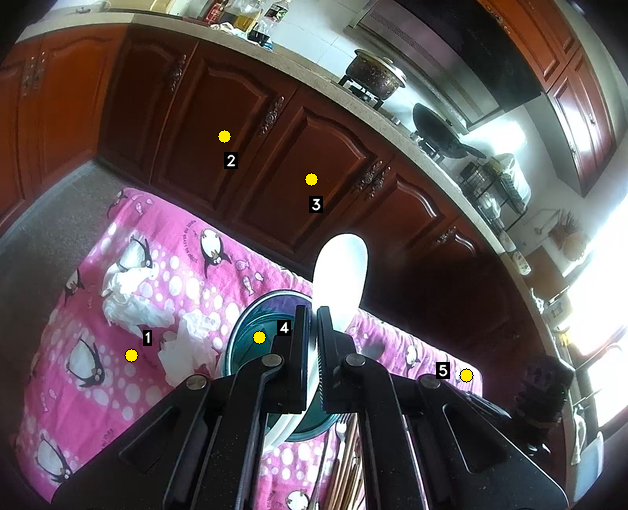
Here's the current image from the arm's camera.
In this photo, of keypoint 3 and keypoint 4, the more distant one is keypoint 3.
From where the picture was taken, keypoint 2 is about 75.4 cm away.
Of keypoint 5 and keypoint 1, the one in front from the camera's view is keypoint 1.
